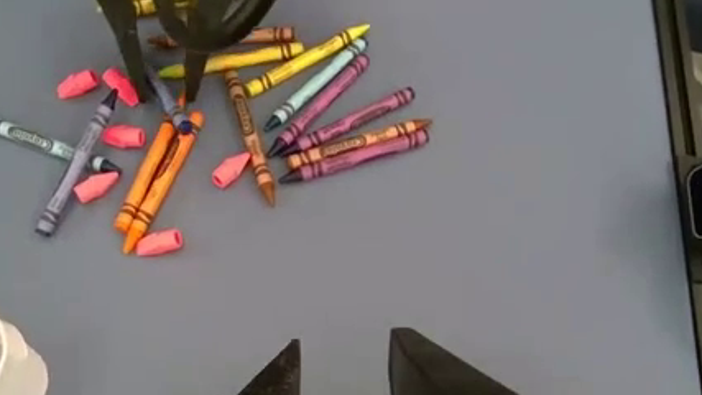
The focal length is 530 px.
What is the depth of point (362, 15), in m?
0.35
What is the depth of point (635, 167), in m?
0.32
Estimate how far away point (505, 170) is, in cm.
31.6
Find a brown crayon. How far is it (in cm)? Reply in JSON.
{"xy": [265, 180], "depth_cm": 29.8}
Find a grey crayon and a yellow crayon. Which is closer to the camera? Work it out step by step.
Grey crayon: pixel (50, 221), depth ≈ 28.7 cm
Yellow crayon: pixel (316, 53), depth ≈ 32.7 cm
Compare the depths: 28.7 < 32.7
Closer: grey crayon
